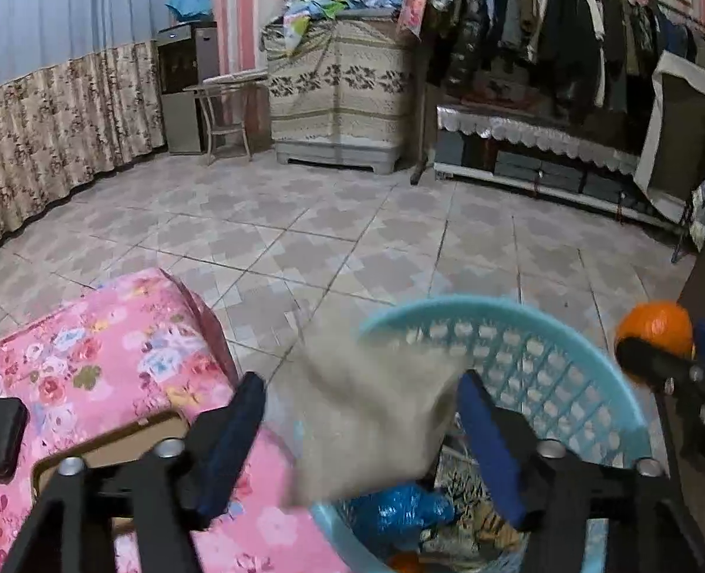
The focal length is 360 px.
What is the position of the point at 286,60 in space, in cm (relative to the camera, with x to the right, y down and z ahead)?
(-36.7, -122.9, 168.4)

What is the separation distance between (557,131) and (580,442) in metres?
1.791

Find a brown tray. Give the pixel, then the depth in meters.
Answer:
[117,442], 0.202 meters

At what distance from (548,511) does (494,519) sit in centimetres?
31.9

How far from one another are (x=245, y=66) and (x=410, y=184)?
157.5 cm

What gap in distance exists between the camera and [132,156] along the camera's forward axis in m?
2.264

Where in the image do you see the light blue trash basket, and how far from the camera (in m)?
(564, 360), 0.270 m

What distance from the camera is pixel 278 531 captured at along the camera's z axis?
6.77 inches

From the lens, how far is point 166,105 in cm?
224.9

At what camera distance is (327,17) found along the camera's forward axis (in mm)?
1463

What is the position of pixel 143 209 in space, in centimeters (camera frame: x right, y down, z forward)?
(-109.4, -40.0, 164.7)

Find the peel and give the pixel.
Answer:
[656, 324]

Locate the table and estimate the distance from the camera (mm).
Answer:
[84,360], 259 mm

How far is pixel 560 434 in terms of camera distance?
0.278m

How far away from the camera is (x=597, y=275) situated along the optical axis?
3.951 feet

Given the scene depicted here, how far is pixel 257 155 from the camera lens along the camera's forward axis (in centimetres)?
225.7

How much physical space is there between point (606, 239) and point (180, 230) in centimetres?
198.6

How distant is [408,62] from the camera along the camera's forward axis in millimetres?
1630

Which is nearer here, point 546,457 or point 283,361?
point 546,457

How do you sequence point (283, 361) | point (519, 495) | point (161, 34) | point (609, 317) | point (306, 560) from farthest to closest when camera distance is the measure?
point (161, 34), point (609, 317), point (283, 361), point (306, 560), point (519, 495)

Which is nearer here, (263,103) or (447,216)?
(447,216)
